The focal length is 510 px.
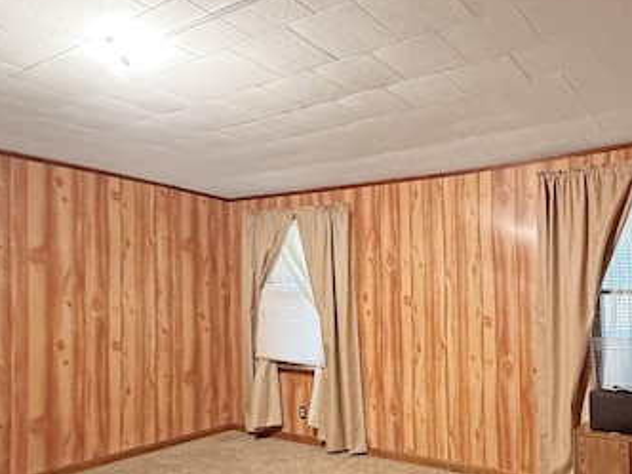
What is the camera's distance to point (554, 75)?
89.1 inches

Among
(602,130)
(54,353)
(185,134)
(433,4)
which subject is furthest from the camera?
(54,353)

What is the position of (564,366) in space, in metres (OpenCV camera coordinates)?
(1.64, 0.85, 3.01)

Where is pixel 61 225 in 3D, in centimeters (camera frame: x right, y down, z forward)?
(-182, -2, 432)

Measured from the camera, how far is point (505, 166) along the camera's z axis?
364 cm

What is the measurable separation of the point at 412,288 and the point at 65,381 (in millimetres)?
2723

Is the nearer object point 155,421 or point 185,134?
point 185,134

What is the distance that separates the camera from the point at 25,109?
3.17 m

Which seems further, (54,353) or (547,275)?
(54,353)

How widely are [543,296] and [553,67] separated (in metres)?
1.64

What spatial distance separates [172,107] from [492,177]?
216 cm

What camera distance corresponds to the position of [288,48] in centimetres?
224

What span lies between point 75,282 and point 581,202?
3.77 metres

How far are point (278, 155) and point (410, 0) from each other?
2021 mm

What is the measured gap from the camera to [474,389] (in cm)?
357

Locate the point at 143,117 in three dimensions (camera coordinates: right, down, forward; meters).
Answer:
(-0.88, -0.61, 3.16)

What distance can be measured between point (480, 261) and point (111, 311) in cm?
300

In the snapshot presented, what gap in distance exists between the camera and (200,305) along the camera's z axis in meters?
5.13

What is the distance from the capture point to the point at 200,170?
4360 mm

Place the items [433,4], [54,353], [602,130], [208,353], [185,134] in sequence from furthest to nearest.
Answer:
[208,353]
[54,353]
[185,134]
[602,130]
[433,4]

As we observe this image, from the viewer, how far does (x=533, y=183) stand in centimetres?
348

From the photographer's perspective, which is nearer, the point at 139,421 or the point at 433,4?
the point at 433,4

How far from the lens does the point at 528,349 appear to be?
10.9 ft
